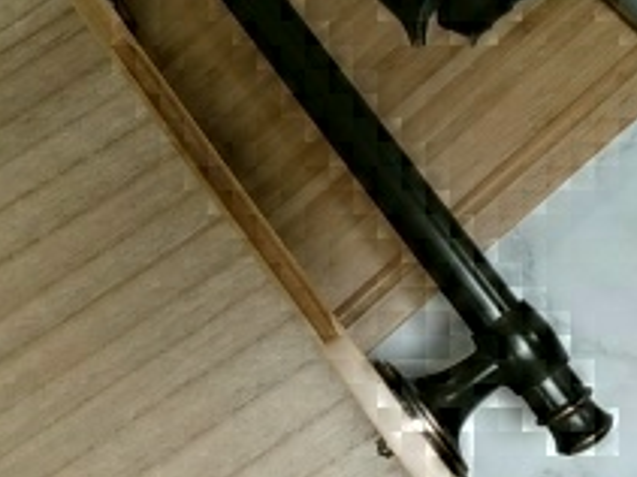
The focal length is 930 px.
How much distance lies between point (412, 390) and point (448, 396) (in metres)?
0.016

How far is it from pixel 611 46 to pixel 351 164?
0.474 feet

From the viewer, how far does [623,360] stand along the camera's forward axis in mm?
431

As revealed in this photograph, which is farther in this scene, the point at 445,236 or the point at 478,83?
the point at 478,83

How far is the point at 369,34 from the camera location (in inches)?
17.15

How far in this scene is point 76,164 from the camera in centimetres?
42.8

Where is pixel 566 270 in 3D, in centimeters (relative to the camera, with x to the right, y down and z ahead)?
(11.3, 1.4, 43.5)

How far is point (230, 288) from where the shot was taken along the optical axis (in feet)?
1.386

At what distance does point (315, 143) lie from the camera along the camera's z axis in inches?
17.04

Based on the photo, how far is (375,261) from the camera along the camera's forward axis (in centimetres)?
42.9

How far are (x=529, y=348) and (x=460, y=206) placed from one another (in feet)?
0.309

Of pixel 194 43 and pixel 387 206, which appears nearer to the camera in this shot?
pixel 387 206

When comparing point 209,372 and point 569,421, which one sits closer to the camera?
point 569,421

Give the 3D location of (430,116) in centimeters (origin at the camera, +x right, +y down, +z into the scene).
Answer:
(5.1, -5.6, 43.1)

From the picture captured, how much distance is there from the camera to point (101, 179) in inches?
16.80

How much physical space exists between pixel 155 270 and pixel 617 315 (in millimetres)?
210

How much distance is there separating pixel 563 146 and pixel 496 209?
0.136 feet

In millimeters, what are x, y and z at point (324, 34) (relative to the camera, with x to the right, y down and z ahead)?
(3, -96, 437)

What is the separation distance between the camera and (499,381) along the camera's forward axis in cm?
35.9

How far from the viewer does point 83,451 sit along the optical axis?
41.9 cm

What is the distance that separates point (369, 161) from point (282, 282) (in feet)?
0.212
